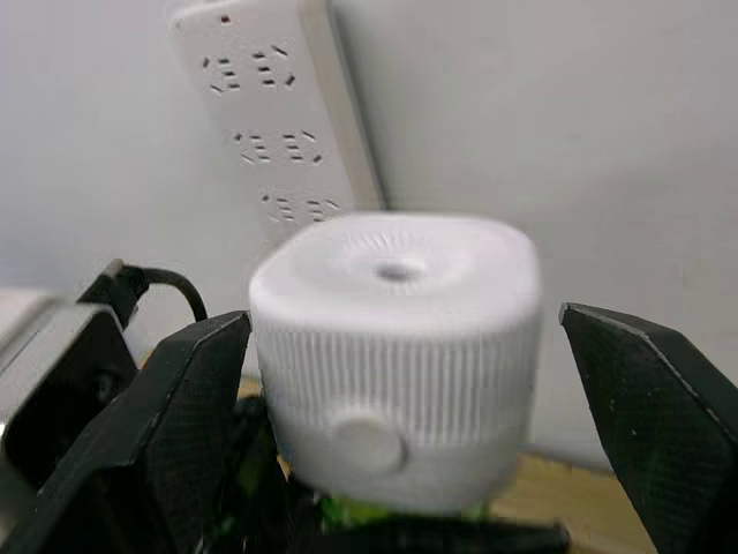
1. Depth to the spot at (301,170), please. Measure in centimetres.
Its depth is about 24.8 centimetres.
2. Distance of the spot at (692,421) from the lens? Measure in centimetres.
Approximately 6.2 centimetres.
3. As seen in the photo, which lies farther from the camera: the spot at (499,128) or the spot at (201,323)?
The spot at (499,128) is further away.
